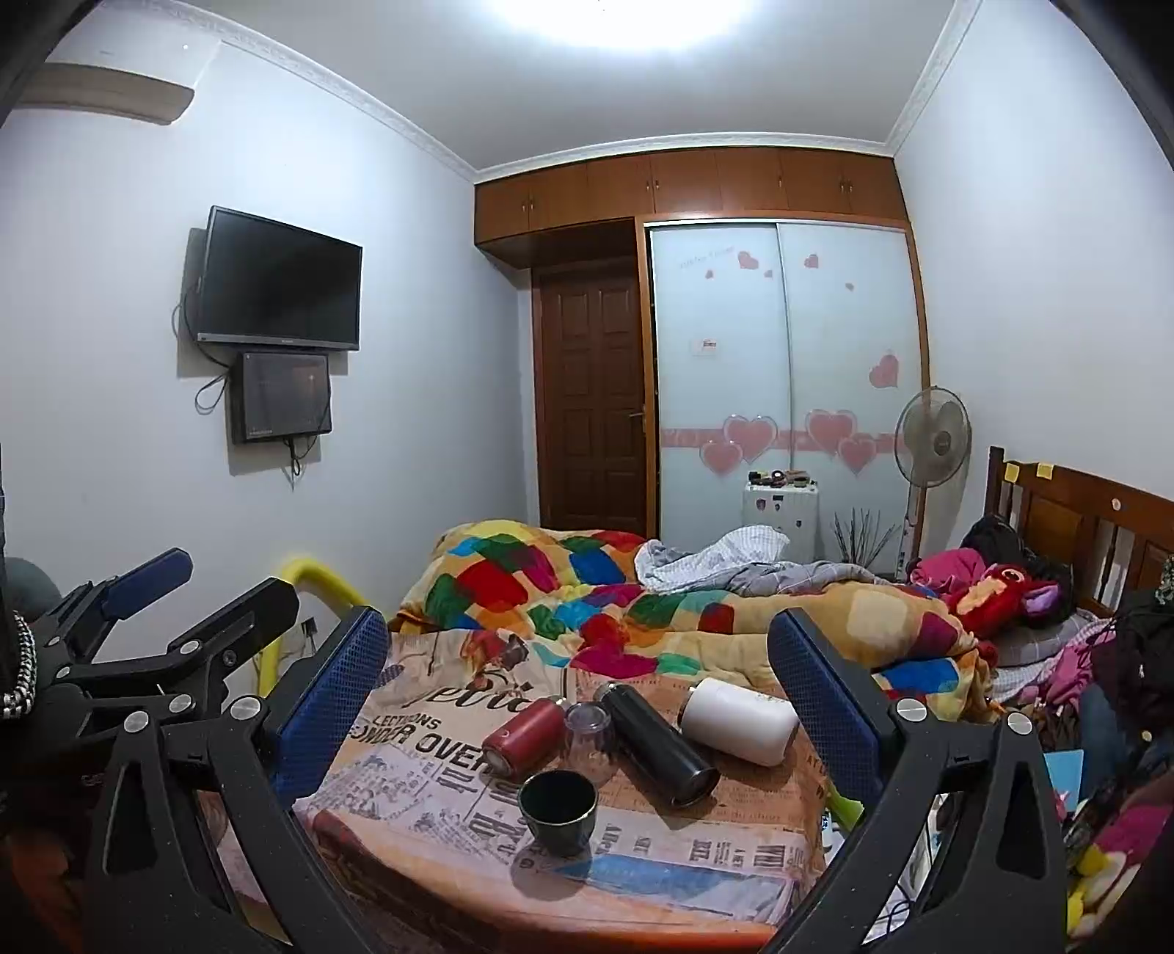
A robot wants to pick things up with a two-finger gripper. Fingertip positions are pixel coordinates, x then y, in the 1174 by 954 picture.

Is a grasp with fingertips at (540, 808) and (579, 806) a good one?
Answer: No

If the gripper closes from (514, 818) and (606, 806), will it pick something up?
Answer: Yes

